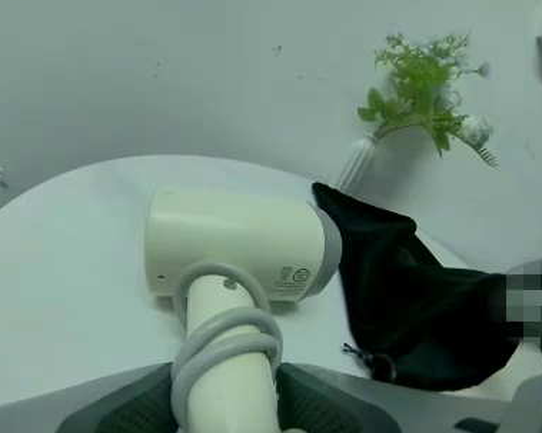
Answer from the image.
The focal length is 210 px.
Depth to the small label near x=298, y=277, please. The camera is separated from the small label near x=298, y=277 by 12.0 centimetres.
Not the pixel distance, the real one: how far is the surface at x=218, y=245 from the small label near x=298, y=277? The segment joining the surface at x=218, y=245 and the small label near x=298, y=277 has a length of 5.0 centimetres.
Can you tell how far the surface at x=192, y=152 is from the camera? Looking through the camera, the surface at x=192, y=152 is about 49.2 centimetres away.
Let me know the depth of the surface at x=132, y=196. The surface at x=132, y=196 sits 22.7 centimetres from the camera.
